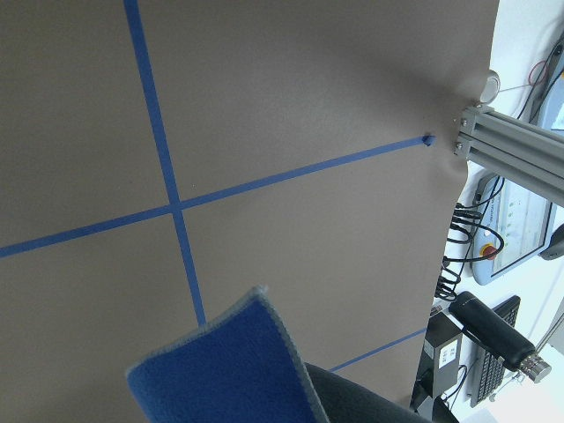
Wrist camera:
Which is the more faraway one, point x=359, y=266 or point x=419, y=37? point x=359, y=266
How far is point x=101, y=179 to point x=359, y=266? 37 cm
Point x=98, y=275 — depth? 41 cm
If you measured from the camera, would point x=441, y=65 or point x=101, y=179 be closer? point x=101, y=179
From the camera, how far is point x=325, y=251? 54 cm
